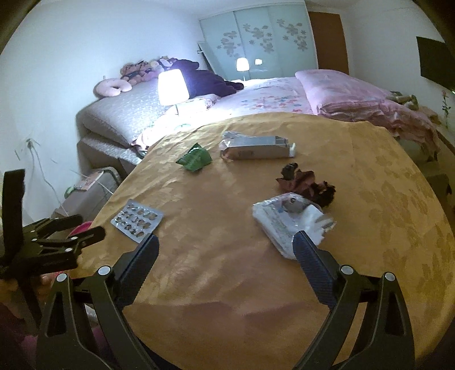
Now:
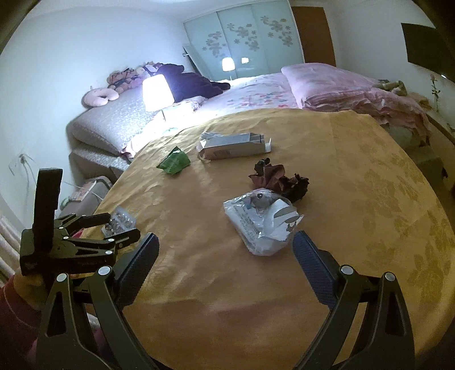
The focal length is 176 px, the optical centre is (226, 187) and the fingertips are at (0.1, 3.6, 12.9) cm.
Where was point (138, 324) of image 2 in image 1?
[155, 326]
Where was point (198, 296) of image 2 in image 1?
[223, 299]
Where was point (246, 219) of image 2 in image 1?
[278, 222]
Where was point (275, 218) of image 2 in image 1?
[315, 223]
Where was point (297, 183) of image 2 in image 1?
[326, 190]
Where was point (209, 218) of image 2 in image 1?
[234, 219]
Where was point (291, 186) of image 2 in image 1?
[320, 193]
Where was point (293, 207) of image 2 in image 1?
[323, 214]
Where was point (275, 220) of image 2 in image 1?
[314, 225]
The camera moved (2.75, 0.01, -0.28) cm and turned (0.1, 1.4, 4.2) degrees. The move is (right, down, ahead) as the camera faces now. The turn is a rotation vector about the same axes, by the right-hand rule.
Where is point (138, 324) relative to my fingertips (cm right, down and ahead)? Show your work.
Match in image 1: (155, 326)
Lens distortion: too large to triangulate
Depth by eye ≈ 11.7 cm
Right of the camera ≈ -8.7 cm
Down from the camera ≈ 13.5 cm
From the fingertips = (right, down, depth) - fingertips = (-8.7, 13.5, 11.7) - (0.1, 3.6, 12.9) = (-8.8, 9.9, -1.2) cm
Between the fingers? no
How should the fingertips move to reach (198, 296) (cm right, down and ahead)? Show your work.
Match in image 1: (223, 299)
Lens distortion: too large to triangulate
Depth by eye ≈ 13.5 cm
Right of the camera ≈ -2.5 cm
Down from the camera ≈ 9.9 cm
From the fingertips = (right, down, depth) - fingertips = (-2.5, 9.9, 13.5) - (0.1, 3.6, 12.9) = (-2.6, 6.3, 0.6) cm
Between the fingers? no
